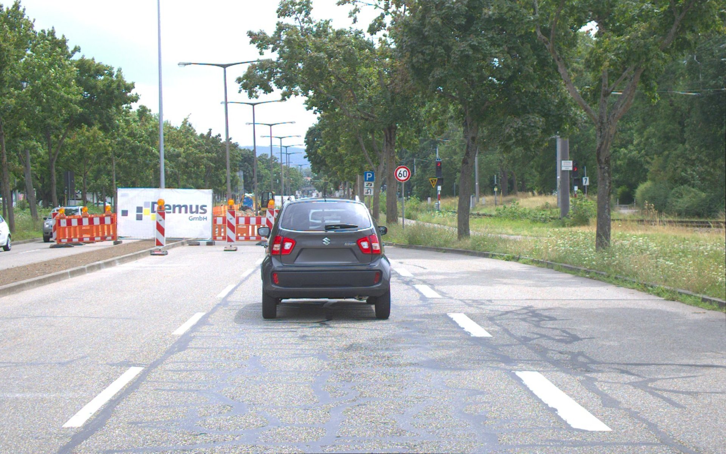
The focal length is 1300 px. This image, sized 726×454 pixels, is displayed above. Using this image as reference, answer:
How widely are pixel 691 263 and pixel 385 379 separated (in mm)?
12943

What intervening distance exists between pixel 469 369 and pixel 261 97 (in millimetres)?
40752

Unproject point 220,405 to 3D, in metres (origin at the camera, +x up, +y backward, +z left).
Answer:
(-1.35, -9.58, 1.04)

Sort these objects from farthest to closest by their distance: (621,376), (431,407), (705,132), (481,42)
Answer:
(705,132) > (481,42) > (621,376) > (431,407)

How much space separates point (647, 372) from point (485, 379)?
1.70m

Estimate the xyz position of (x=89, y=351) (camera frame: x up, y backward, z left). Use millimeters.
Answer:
(-1294, -13084, 2742)

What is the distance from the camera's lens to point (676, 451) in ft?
26.2

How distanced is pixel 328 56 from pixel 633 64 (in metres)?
24.2

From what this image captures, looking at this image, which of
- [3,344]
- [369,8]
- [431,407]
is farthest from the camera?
[369,8]

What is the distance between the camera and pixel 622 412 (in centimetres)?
972

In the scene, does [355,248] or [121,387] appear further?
[355,248]

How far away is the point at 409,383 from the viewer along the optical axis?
11.0 m

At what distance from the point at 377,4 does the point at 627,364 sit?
131 feet

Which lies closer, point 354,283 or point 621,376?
point 621,376

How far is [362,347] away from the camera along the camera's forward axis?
44.5 feet

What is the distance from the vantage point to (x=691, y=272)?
22327 mm

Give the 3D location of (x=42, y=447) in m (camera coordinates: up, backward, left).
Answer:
(-1.39, -8.06, 1.98)

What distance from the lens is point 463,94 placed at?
4390 cm

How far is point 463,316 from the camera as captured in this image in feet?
57.1

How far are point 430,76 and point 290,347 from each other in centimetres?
2643

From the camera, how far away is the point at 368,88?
6462 centimetres

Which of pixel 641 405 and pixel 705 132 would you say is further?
pixel 705 132

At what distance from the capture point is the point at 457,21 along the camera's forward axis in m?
39.8
